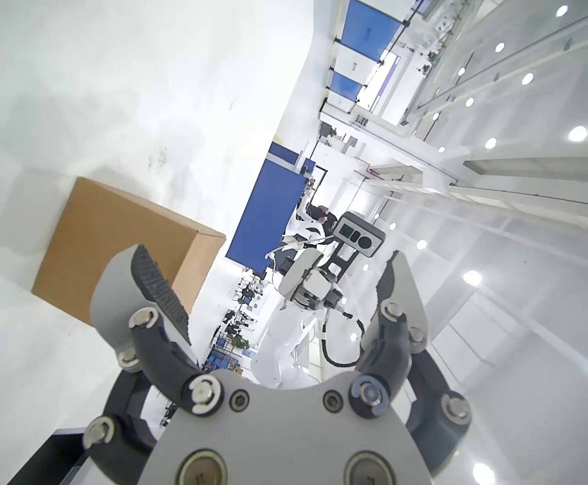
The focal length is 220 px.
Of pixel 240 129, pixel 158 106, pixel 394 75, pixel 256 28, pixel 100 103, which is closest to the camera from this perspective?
pixel 100 103

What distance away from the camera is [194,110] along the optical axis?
20.7 cm

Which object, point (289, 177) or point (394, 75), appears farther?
point (394, 75)

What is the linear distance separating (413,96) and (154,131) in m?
7.14

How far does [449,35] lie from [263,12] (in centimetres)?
727.3

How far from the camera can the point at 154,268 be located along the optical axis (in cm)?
9.2

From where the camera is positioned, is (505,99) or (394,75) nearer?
(505,99)

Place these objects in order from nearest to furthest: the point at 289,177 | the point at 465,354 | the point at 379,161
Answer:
the point at 289,177
the point at 465,354
the point at 379,161

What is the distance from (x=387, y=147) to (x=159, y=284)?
21.205ft

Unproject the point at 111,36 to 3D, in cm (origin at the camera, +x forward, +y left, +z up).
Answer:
(10.4, 9.2, 11.2)

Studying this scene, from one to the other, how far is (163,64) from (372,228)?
26.9 centimetres

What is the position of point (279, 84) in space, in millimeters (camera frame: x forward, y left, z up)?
(395, 13, 303)

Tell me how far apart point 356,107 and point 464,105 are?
104.05 inches

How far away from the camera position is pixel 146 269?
0.09 meters

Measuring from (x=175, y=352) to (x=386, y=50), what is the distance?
17.065ft

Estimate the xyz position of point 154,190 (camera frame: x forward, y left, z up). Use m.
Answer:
(0.204, 0.125, 0.055)

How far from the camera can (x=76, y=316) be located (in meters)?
0.13

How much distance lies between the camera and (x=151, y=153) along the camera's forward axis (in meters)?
0.18

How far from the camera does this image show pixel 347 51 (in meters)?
3.81

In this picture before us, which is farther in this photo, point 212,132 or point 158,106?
point 212,132

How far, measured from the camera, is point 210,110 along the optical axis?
0.760 ft

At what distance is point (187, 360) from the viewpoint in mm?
74

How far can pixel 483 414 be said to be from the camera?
10.448 ft
